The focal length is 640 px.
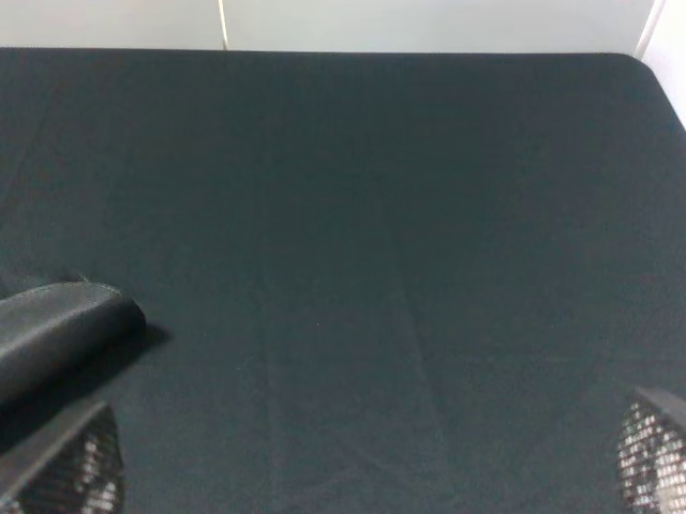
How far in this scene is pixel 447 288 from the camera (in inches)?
17.80

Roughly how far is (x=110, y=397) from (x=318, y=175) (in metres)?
0.242

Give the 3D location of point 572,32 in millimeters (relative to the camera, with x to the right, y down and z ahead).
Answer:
(257, -253, 720)

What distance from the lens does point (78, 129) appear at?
22.11 inches

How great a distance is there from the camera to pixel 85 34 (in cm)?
67.0

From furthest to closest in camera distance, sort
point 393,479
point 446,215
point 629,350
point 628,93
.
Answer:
point 628,93 > point 446,215 > point 629,350 > point 393,479

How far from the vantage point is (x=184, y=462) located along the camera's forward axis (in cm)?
36.1

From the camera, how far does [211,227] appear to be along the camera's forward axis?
0.487 meters

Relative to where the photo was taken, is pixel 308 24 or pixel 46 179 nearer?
pixel 46 179

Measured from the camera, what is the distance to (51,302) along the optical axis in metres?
0.388

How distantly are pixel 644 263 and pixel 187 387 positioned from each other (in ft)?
1.088

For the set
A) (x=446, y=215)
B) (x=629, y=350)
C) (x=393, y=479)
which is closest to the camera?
(x=393, y=479)

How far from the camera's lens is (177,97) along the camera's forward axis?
60.2 cm

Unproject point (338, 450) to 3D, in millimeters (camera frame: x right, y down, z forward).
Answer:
(-1, 107, 368)

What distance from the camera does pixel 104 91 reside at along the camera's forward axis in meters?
0.603

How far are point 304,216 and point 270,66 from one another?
22.0 centimetres

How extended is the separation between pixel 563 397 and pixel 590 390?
0.061 ft

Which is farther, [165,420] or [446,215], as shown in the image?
[446,215]

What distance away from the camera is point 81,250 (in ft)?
1.533

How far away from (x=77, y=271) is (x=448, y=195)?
28.5 centimetres

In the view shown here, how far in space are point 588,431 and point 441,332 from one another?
10.5cm

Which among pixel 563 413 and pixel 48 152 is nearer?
pixel 563 413

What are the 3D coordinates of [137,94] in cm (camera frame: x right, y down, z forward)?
(-18.7, -15.4, 60.2)
